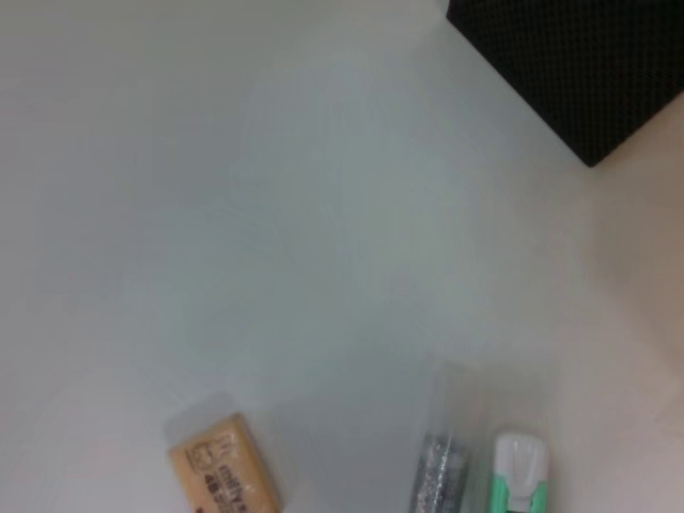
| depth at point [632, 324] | 204 millimeters. |
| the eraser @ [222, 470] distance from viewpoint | 189 millimeters. |
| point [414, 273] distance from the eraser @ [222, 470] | 83 millimeters. |
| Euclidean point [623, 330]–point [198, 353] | 133 millimeters. |
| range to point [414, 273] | 207 millimeters. |
